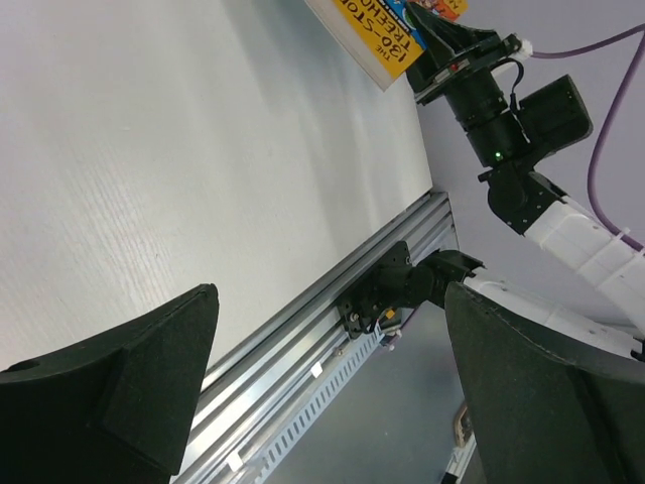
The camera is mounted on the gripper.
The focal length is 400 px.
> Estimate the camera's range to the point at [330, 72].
54.4 centimeters
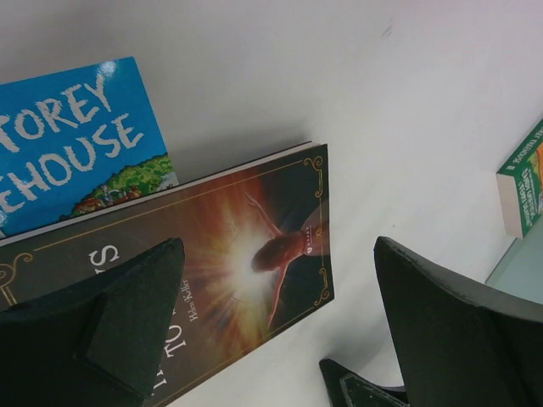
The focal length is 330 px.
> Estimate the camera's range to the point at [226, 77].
21.2 centimeters
